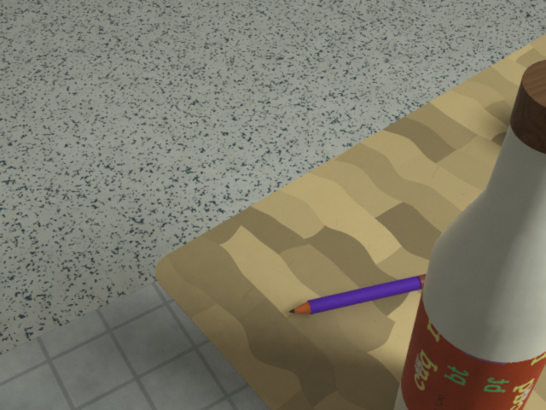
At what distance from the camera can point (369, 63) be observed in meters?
1.961

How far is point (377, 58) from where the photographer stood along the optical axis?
6.487 feet

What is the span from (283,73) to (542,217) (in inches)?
67.39

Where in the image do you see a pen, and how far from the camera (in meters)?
(361, 295), 0.453 meters

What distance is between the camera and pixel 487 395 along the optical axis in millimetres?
317

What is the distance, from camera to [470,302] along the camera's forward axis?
283 millimetres

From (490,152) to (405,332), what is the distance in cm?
18.2

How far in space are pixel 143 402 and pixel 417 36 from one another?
5.912ft

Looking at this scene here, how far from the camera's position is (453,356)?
1.009ft

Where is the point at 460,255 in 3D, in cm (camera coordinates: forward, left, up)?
(28.4, -7.2, -2.0)

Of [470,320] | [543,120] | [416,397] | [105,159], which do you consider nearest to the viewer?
[543,120]

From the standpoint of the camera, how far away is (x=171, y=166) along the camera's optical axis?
1688mm

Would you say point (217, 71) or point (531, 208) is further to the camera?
point (217, 71)

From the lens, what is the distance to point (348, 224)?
19.87 inches

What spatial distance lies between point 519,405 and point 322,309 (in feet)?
0.473

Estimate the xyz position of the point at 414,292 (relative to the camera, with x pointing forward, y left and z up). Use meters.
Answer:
(0.465, -0.089, -0.055)

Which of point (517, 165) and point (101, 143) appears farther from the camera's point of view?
point (101, 143)

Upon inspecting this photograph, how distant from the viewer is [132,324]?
44.9 centimetres
